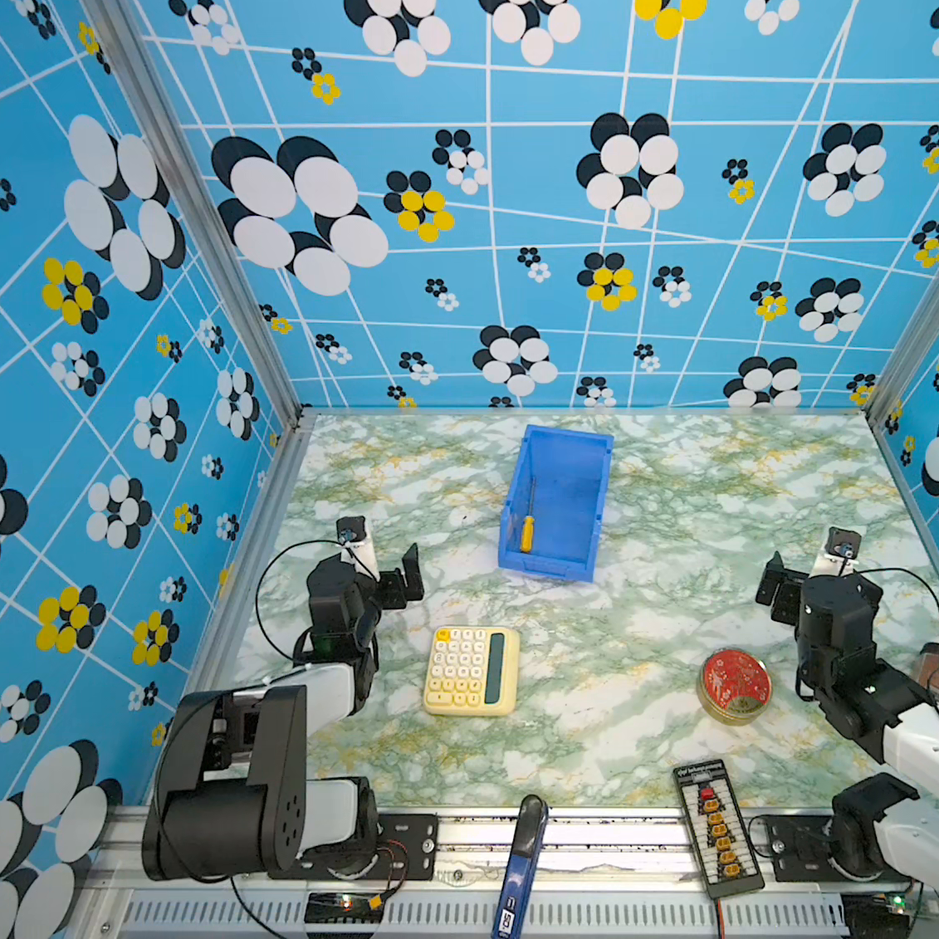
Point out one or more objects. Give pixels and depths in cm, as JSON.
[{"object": "blue black utility knife", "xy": [535, 811], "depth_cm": 73.2}, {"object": "yellow calculator", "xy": [476, 671], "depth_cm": 87.3}]
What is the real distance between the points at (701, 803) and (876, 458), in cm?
71.6
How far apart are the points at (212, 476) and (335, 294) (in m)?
0.369
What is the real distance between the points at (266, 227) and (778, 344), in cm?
89.5
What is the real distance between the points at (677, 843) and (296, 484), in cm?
84.2
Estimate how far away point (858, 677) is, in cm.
64.6
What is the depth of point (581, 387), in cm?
123.2
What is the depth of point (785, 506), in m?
1.085
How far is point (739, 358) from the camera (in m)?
1.187
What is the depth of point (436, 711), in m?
0.851
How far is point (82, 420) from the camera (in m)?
0.725
